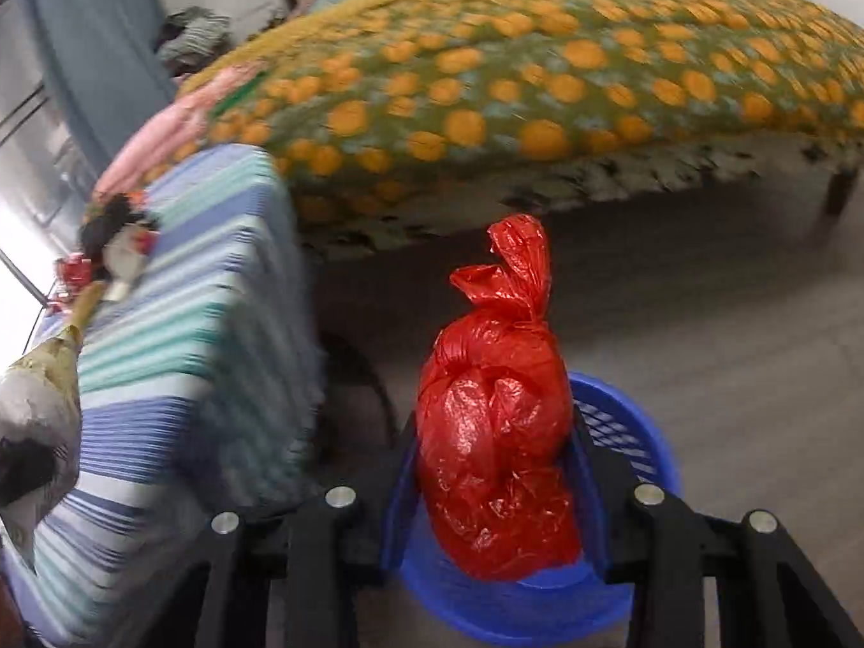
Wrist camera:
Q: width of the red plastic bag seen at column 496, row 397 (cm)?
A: 4.2 centimetres.
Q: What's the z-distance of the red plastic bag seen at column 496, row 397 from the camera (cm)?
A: 10.0 centimetres.
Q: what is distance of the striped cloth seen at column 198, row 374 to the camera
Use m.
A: 0.184 metres.
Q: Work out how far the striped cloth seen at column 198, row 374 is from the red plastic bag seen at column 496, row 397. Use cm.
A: 19.3 centimetres.
